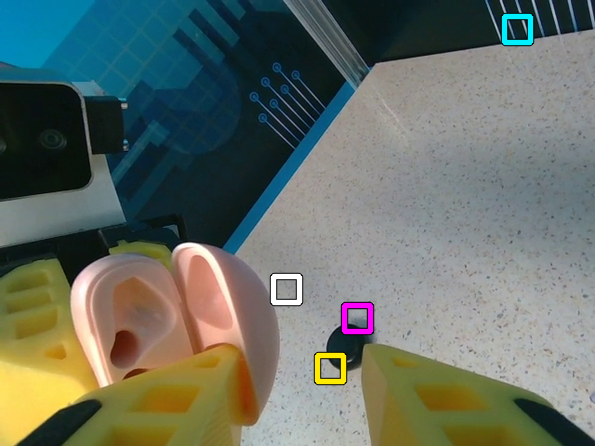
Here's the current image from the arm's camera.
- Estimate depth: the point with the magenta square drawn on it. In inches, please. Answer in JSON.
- {"estimate_in": 16.3}
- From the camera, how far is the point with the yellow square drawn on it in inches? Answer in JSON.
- {"estimate_in": 15.7}
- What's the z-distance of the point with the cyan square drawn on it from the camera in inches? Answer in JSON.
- {"estimate_in": 18.7}
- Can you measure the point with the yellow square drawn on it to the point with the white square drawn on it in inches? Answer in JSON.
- {"estimate_in": 6.0}
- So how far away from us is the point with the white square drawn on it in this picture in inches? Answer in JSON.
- {"estimate_in": 20.7}
